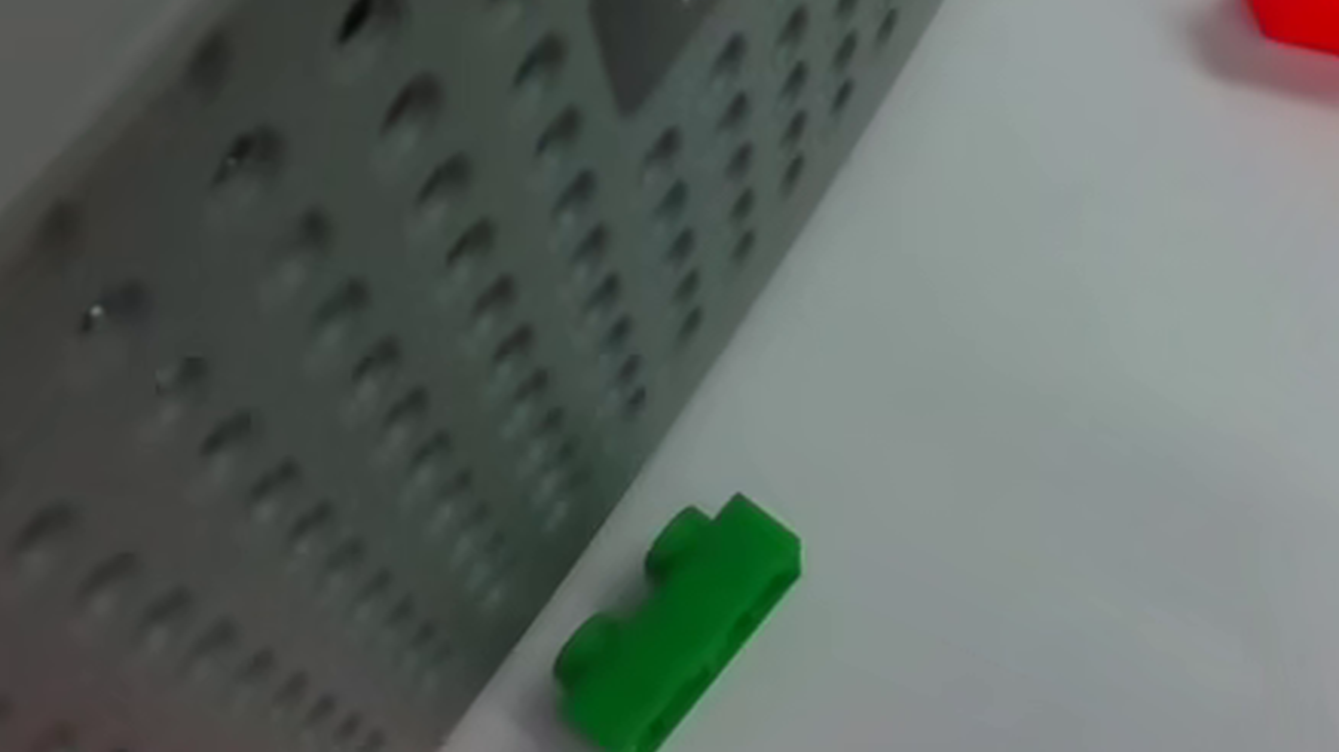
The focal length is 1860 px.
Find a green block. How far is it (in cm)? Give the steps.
Position in the image: (671, 634)
Edges: (580, 735), (764, 511)
Apparent size = sqrt((764 - 580)^2 + (735 - 511)^2) = 290 px
Physical size: about 3.2 cm
Distance from the camera = focal length * physical size / apparent size = 1860 * 3.2 / 290 = 20.5 cm
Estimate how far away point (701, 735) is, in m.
0.21
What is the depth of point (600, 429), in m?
0.18
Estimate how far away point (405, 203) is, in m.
0.11
